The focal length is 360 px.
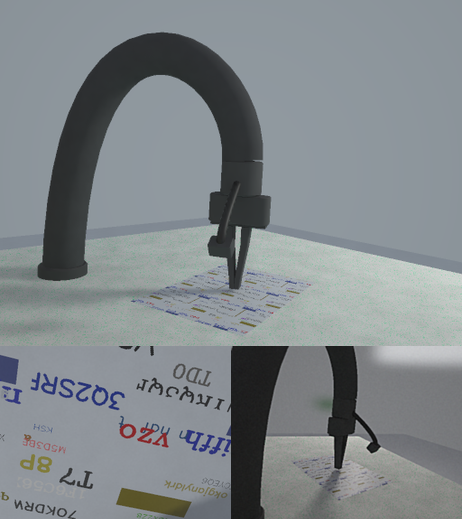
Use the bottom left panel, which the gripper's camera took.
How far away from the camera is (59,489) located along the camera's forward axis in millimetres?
121

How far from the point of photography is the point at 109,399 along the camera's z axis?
0.339 feet

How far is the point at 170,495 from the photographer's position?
12.2 cm

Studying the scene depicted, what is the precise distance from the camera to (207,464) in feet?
0.376

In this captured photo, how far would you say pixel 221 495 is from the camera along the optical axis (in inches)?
4.77

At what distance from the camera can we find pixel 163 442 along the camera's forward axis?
111 millimetres

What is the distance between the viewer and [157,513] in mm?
126

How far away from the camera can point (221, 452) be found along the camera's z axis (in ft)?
0.368
